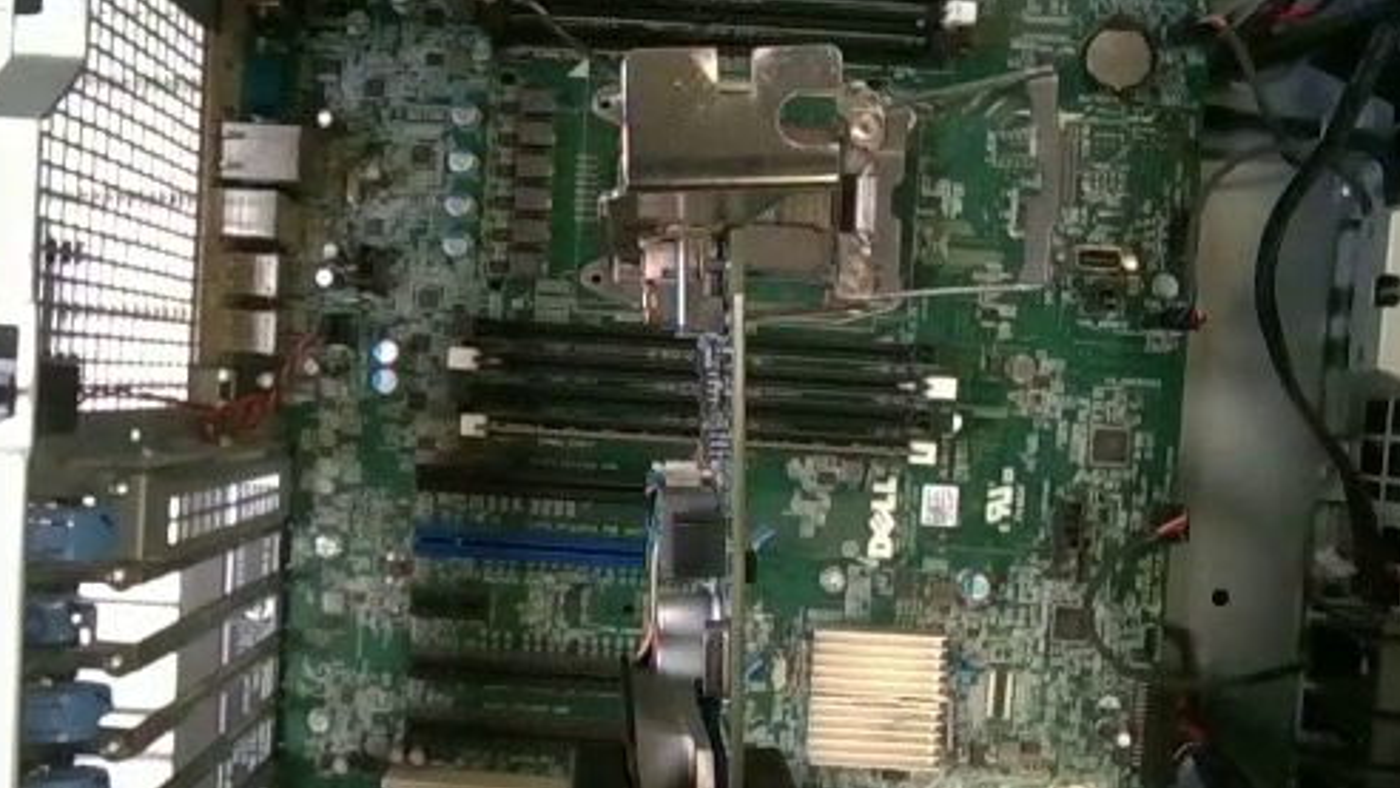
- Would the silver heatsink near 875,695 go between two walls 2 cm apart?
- nope
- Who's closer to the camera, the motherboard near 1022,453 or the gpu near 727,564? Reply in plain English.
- The gpu, by the look of it.
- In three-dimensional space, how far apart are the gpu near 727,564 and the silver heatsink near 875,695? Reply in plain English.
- Somewhere around 22.9 cm.
